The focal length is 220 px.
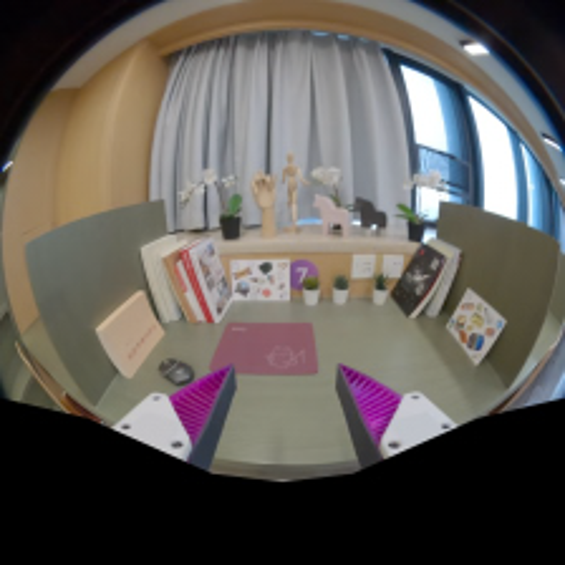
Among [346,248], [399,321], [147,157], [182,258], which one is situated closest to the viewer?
[182,258]

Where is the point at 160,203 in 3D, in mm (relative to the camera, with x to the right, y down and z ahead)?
(-437, -280, 662)

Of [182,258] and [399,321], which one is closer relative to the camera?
[182,258]

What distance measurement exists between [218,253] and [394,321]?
0.653 meters

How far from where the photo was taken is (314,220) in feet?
3.841

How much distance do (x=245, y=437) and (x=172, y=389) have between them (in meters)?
0.215

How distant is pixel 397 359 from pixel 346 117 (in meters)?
1.067

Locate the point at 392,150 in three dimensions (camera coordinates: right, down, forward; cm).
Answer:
(58.6, -70.6, 91.7)

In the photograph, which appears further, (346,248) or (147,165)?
(147,165)

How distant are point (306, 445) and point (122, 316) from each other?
0.527m

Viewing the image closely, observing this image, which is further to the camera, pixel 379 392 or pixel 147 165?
pixel 147 165

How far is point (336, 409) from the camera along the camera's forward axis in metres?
0.379

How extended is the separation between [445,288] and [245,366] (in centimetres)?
67.1

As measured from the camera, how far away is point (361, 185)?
1.003 m

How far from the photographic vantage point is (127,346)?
453mm

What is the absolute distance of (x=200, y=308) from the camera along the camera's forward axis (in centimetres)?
66.7

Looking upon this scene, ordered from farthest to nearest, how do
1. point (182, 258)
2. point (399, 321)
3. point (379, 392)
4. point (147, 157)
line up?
point (147, 157)
point (399, 321)
point (182, 258)
point (379, 392)

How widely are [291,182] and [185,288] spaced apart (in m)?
0.570

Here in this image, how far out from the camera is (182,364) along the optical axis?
0.464m

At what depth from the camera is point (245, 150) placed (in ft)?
2.998

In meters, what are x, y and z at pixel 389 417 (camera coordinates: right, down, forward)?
(0.052, 0.066, 0.082)

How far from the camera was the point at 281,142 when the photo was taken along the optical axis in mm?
930

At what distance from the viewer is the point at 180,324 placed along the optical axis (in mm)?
676
